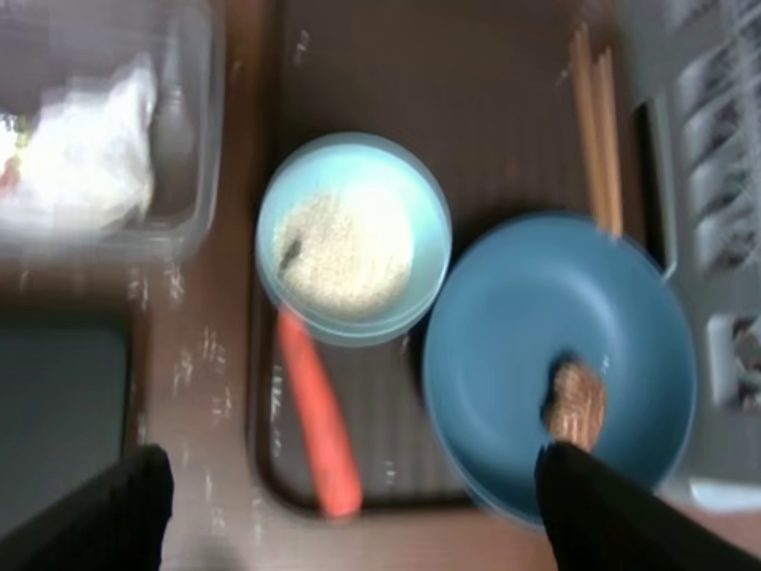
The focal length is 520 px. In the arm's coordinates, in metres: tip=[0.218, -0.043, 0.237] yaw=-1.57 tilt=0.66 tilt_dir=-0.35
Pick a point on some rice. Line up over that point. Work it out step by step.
Rice: pixel (343, 235)
Where the gripper would land: (257, 396)
Error right in the picture ≈ 0.052 m
Error up in the picture ≈ 0.106 m
Picture right, in the arm's axes = (cos(yaw), sin(yaw)) = (cos(-1.57), sin(-1.57)) = (0.001, -1.000)
Picture up, in the arm's axes = (-sin(yaw), cos(yaw)) = (1.000, 0.001)
Move = error right * picture right + error up * picture up = 0.052 * (0.001, -1.000) + 0.106 * (1.000, 0.001) = (0.106, -0.052) m
New position = tip + move = (0.218, -0.043) + (0.106, -0.052) = (0.324, -0.095) m
Distance to move = sqrt(0.106^2 + (-0.052)^2) = 0.118 m
Lined up to begin with (within 0.02 m)? 0.118 >= 0.02, so no
